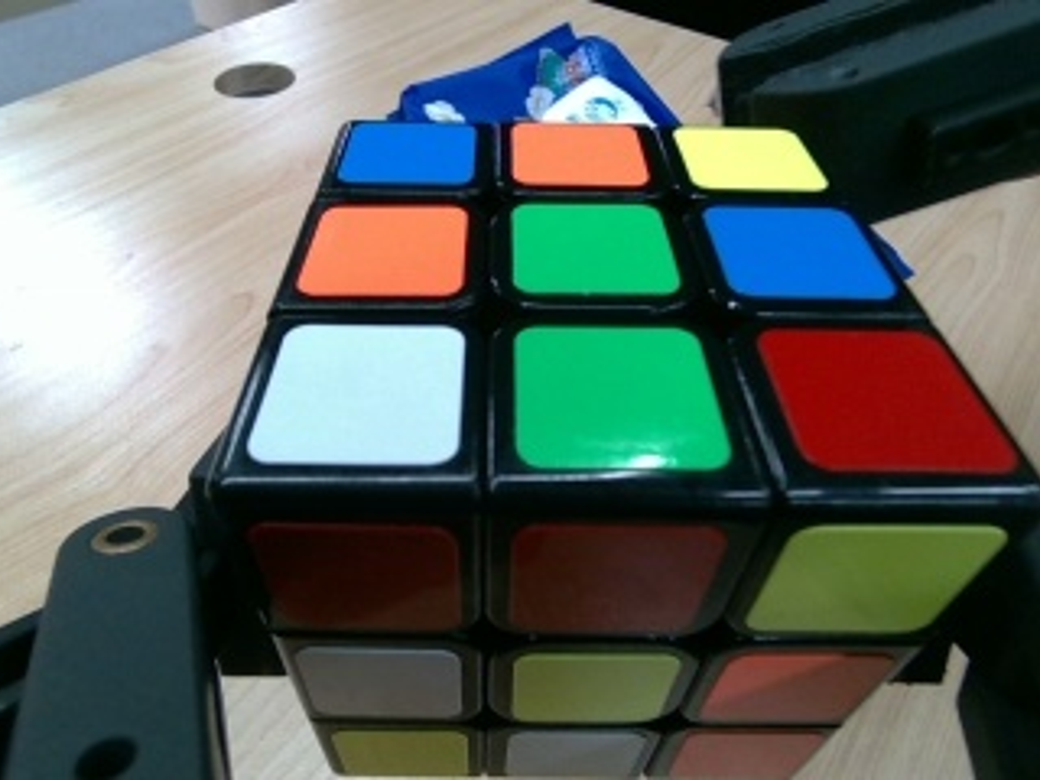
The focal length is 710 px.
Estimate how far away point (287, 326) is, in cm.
7.5
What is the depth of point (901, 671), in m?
0.08
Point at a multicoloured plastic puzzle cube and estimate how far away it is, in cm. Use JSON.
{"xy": [625, 482], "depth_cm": 6.1}
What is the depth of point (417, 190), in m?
0.09
